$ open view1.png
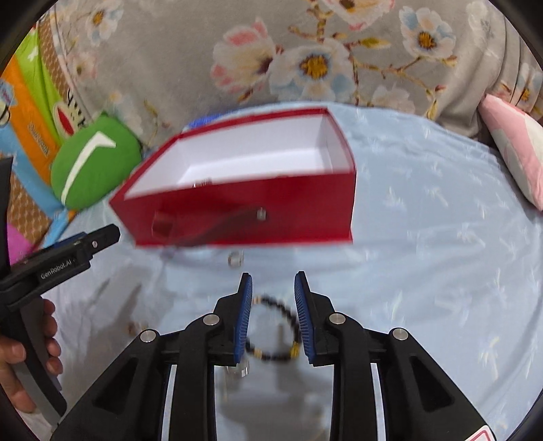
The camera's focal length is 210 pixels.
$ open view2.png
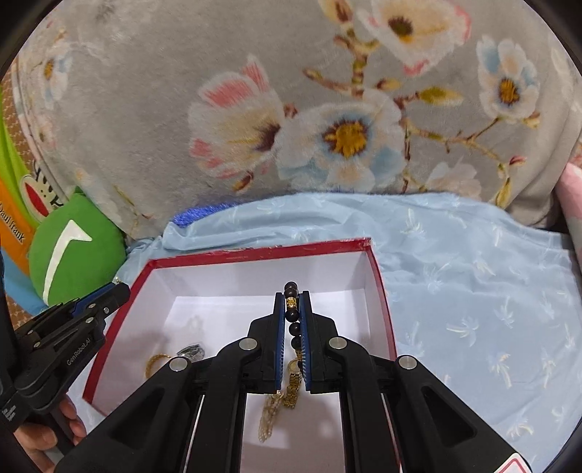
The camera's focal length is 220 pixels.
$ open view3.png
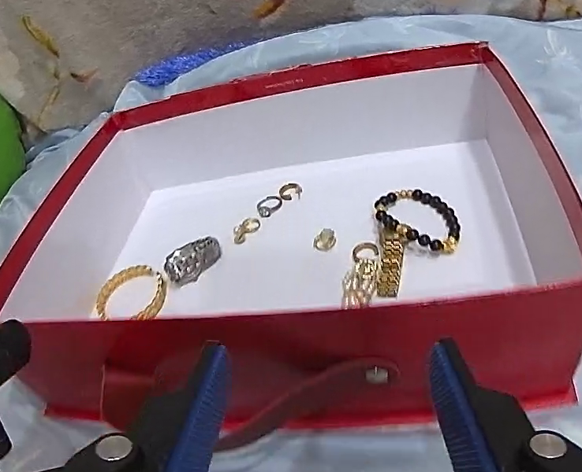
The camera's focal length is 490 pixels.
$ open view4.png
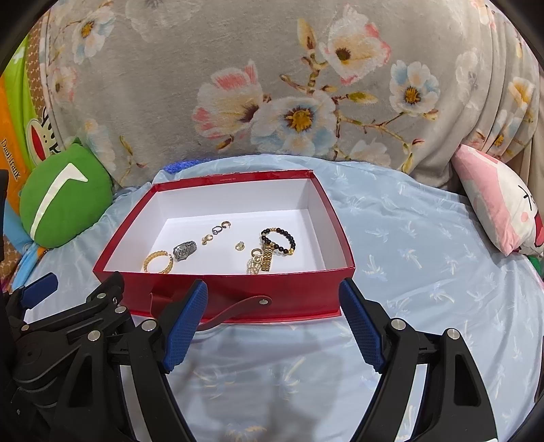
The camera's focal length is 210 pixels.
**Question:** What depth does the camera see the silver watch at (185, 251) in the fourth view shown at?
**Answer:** 33.8cm.

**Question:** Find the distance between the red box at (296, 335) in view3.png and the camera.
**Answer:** 19.1cm.

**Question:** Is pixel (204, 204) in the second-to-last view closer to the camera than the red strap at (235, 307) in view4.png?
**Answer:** Nope.

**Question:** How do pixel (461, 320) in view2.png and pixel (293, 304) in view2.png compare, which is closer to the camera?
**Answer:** Pixel (293, 304) in view2.png.

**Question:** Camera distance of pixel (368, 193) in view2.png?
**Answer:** 38.7cm.

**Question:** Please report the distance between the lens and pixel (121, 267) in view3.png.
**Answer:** 38.9cm.

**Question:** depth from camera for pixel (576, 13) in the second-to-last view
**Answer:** 43.5cm.

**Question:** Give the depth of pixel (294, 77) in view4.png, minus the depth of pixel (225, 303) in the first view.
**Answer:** 28.4cm.

